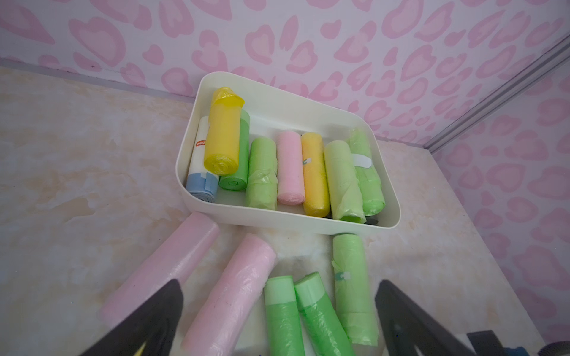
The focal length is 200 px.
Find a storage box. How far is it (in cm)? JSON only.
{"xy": [280, 110], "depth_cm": 42.6}
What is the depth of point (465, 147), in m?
0.609
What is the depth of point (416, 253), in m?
0.410
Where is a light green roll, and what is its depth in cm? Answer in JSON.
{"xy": [353, 295], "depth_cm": 27.4}
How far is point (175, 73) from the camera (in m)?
0.390
